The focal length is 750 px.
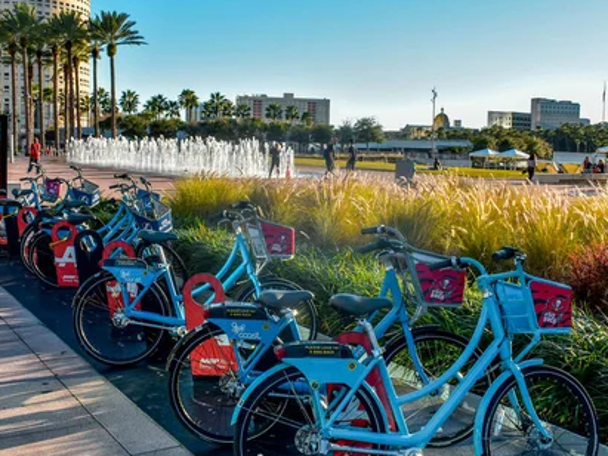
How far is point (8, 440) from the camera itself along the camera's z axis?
15.1ft

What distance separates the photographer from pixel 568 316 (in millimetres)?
3809

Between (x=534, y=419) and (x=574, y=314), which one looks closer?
(x=534, y=419)

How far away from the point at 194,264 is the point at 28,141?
63156mm

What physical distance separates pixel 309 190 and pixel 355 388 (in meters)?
7.52

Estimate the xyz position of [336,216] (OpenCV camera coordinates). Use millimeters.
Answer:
(421, -144, 9635)

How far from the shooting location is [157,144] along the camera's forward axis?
4962 cm

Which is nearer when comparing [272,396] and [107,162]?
[272,396]

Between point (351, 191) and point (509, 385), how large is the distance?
22.5ft

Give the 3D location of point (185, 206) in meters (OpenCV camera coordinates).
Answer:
(-2.00, -0.36, 12.62)

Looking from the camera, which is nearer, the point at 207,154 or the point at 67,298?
the point at 67,298

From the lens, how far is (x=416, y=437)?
3.65m

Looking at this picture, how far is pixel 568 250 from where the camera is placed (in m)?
7.48

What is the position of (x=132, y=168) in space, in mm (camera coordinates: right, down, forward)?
(-10387, -3629, 45296)

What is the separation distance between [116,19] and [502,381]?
66.7 metres

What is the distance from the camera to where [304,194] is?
10944 mm

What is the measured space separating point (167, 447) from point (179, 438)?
16cm

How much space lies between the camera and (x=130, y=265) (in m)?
5.76

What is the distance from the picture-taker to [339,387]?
11.9 ft

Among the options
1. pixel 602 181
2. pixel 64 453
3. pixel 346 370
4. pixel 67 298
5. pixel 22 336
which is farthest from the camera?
pixel 602 181

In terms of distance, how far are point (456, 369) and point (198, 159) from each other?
128ft

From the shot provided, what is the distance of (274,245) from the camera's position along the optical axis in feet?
19.7

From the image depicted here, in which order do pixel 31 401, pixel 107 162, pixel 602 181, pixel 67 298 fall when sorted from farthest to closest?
pixel 107 162, pixel 602 181, pixel 67 298, pixel 31 401
